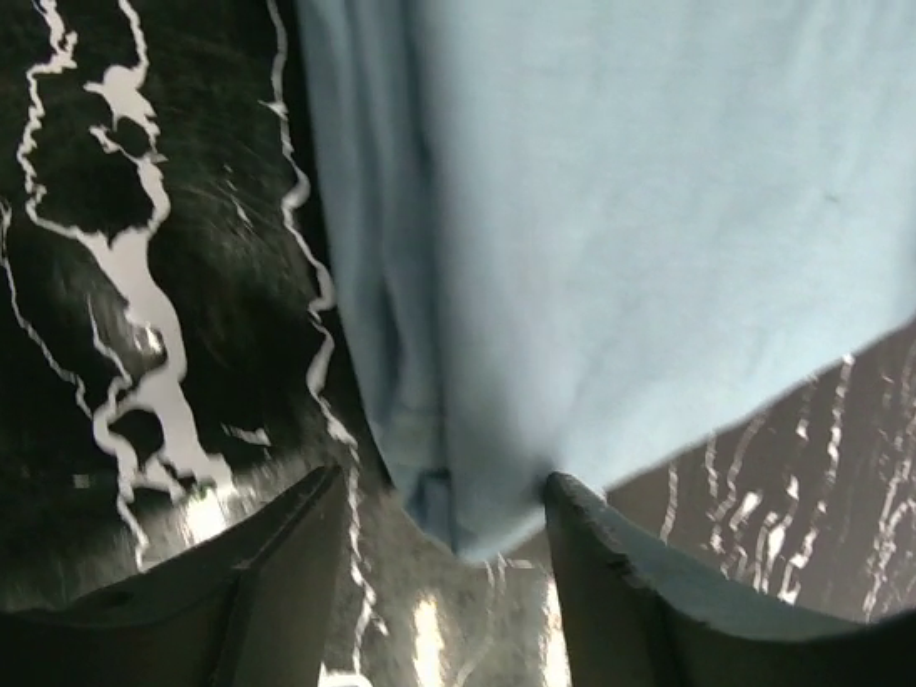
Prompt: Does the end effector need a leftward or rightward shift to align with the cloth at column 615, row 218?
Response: right

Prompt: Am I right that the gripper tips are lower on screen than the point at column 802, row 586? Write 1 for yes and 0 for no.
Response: 0

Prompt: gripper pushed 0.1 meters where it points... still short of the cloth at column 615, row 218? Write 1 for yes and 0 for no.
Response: 0

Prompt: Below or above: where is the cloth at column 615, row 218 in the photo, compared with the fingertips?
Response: above

